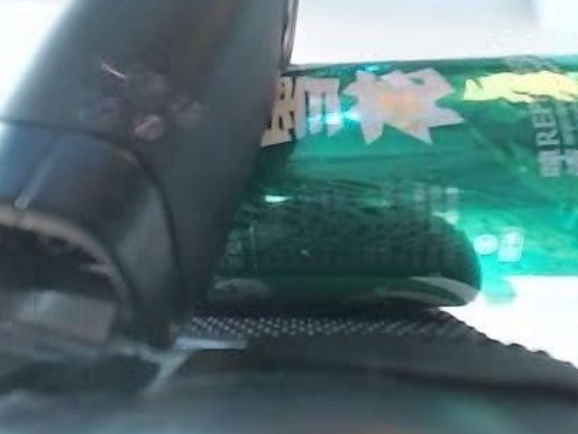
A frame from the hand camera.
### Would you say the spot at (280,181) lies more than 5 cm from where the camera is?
Yes

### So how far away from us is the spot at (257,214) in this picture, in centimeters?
The depth is 7.1 cm.

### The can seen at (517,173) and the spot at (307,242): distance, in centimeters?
About 3.6 cm apart.

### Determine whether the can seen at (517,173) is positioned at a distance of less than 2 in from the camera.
No

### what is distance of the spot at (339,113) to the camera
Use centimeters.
That's 7.3 cm.

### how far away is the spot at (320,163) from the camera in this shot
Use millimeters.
I'd say 71 mm.

